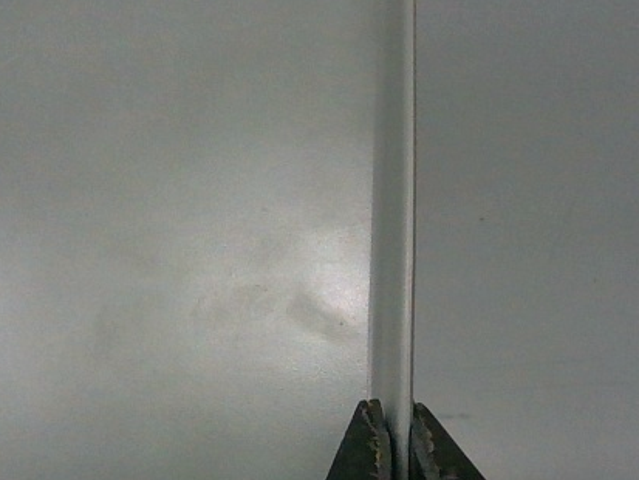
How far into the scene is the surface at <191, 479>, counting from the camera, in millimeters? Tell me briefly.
Looking through the camera, the surface at <191, 479> is about 107 millimeters away.
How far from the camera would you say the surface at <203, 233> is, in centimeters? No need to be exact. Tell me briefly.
From the lens, the surface at <203, 233> is about 13 centimeters away.
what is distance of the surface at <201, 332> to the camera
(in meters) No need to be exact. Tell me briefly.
The estimated depth of the surface at <201, 332> from the camera is 0.12 meters.
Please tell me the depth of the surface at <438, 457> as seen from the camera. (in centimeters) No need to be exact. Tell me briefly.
The camera is separated from the surface at <438, 457> by 8 centimeters.
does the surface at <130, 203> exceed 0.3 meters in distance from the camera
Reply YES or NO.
NO
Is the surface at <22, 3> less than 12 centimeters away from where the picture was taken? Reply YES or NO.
NO
